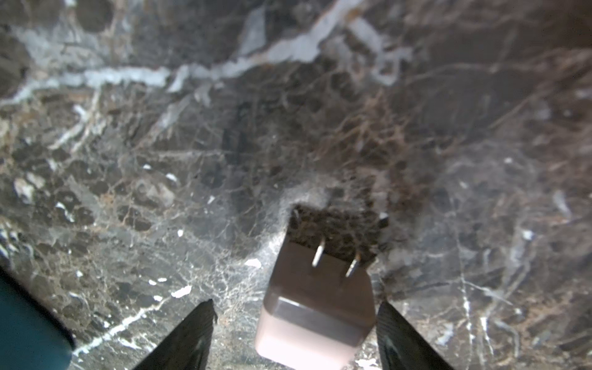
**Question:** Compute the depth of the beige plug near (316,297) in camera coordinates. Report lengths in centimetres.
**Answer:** The beige plug near (316,297) sits about 7.7 centimetres away.

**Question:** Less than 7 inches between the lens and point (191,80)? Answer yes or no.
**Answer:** yes

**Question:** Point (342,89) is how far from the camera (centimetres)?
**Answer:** Close to 6.7 centimetres.

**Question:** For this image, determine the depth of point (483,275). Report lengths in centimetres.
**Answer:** 8.4 centimetres or so.

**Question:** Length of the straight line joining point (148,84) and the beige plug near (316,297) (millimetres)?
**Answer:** That's roughly 97 millimetres.

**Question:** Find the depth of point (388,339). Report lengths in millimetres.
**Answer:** The camera is 80 millimetres from point (388,339).

